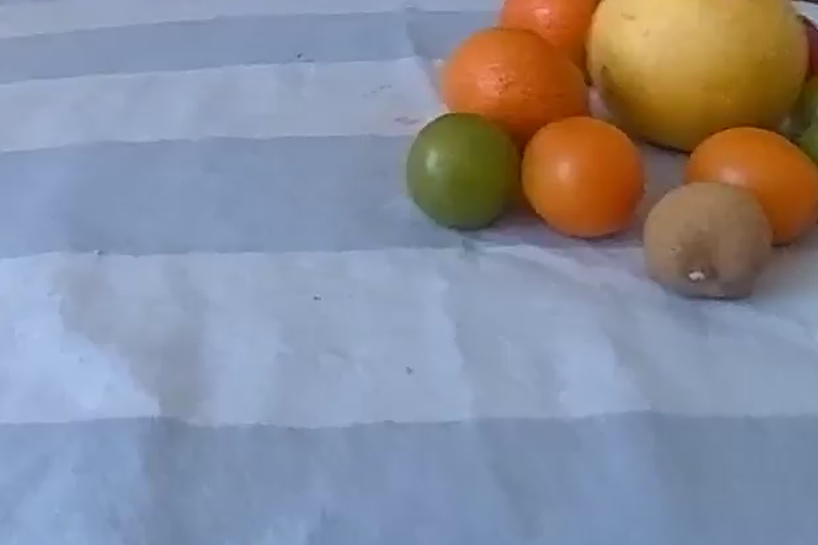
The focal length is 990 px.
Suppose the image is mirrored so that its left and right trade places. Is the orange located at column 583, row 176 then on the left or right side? left
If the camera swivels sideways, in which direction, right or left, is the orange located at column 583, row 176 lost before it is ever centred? left
